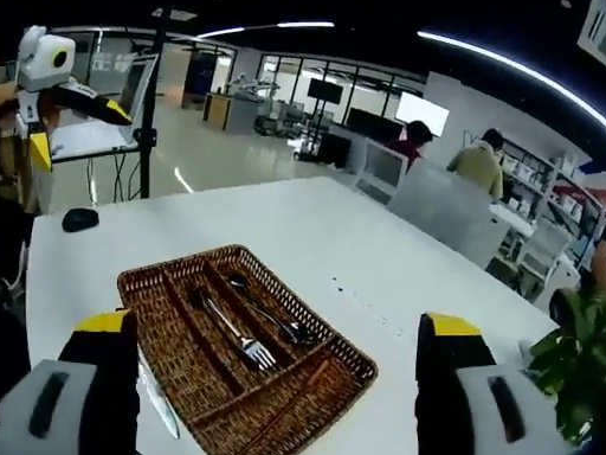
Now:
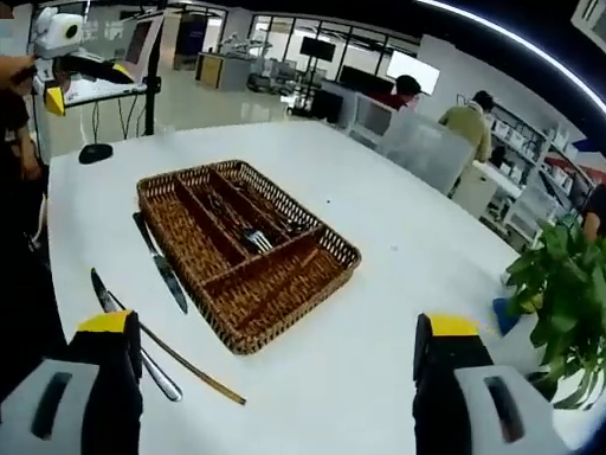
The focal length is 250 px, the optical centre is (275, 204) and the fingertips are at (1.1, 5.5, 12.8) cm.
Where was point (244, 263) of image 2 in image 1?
[241, 396]
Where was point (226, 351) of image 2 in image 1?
out of view
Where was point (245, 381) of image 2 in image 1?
out of view
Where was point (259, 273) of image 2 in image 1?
[260, 395]
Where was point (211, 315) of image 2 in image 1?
[206, 447]
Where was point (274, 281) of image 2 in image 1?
[277, 403]
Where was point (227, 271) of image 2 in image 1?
[223, 405]
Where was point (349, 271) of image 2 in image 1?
[365, 389]
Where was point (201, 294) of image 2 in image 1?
[192, 431]
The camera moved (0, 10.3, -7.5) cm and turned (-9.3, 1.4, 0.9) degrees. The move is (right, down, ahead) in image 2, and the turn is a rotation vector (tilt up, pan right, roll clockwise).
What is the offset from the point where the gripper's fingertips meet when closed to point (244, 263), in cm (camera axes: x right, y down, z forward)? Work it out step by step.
Same point in image 1: (241, 396)
Lens distortion: too large to triangulate
Depth ≈ 32.9 cm
Right of the camera ≈ -4.2 cm
Down from the camera ≈ 7.9 cm
Offset = (right, down, depth) - fingertips = (-4.2, 7.9, 32.9) - (1.1, 5.5, 12.8) = (-5.3, 2.4, 20.1) cm
Would closing now pinch that exact spot? no
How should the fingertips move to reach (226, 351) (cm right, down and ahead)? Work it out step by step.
Same point in image 1: out of view, so can't triangulate
Depth ≈ 26.5 cm
Right of the camera ≈ -6.0 cm
Down from the camera ≈ 18.0 cm
Offset = (right, down, depth) - fingertips = (-6.0, 18.0, 26.5) - (1.1, 5.5, 12.8) = (-7.1, 12.5, 13.7) cm
Would closing now pinch that exact spot? no
